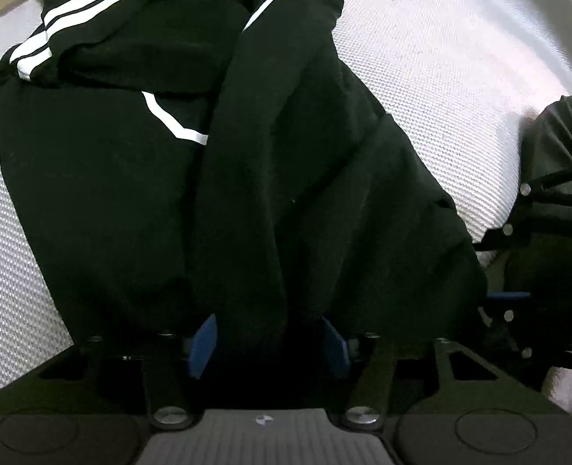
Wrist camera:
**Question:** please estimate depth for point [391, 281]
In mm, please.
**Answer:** 143

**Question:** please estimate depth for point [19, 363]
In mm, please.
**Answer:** 112

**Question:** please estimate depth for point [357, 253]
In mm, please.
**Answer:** 148

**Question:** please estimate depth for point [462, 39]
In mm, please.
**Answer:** 262

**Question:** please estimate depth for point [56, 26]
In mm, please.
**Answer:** 165

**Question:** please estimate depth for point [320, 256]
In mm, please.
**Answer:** 136

